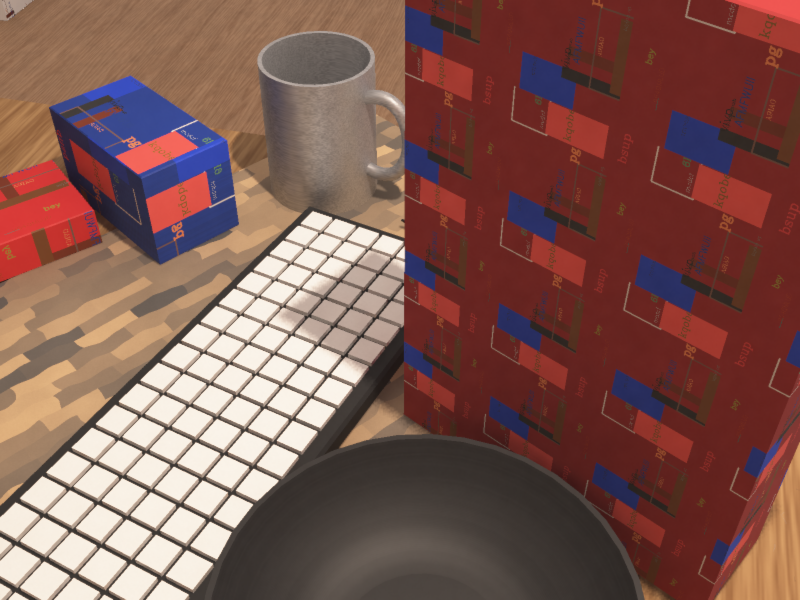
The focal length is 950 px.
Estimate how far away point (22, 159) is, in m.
0.76
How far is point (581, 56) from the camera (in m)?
0.34
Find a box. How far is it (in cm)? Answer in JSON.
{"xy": [147, 167], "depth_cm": 61.8}
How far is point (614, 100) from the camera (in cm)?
34.1
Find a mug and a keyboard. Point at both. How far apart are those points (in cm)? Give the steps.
Mug: at (324, 121), depth ≈ 64.9 cm
Keyboard: at (213, 422), depth ≈ 53.3 cm
Offset across the image ≈ 19.8 cm
Depth offset = 64.9 − 53.3 = 11.6 cm
Distance = √(offset across the image² + depth offset²) = √(19.8² + 11.6²) = 22.9 cm
